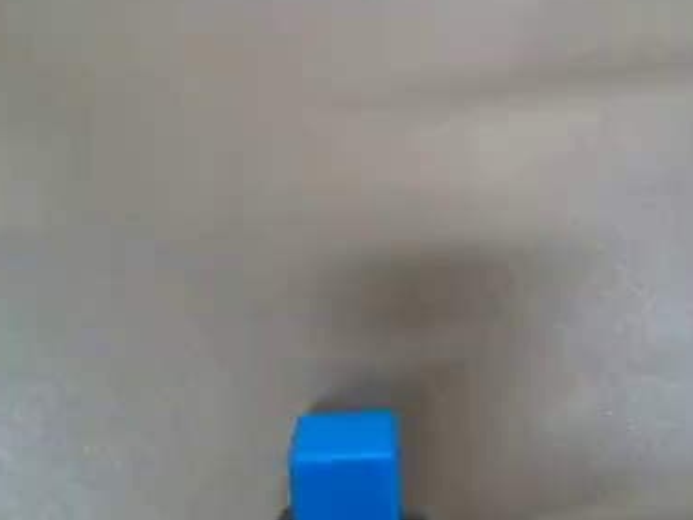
Q1. What's the spatial distance between the surface at 575,367 and the surface at 445,170? Answer in a sentence.
A1. The surface at 445,170 lies at a distance from the surface at 575,367 of about 1.9 in.

Q2. Tell me the distance from the camera to the surface at 537,382. Tell me briefly.
A2. The surface at 537,382 sits 5.6 in from the camera.

Q3. Estimate, in the real 3D scene, the distance from the surface at 537,382 to the surface at 247,21. Answer in a sentence.
A3. The segment joining the surface at 537,382 and the surface at 247,21 has a length of 3.6 in.

Q4. Tell me the distance from the camera to the surface at 445,170. Tell me briefly.
A4. The surface at 445,170 is at a depth of 5.5 in.

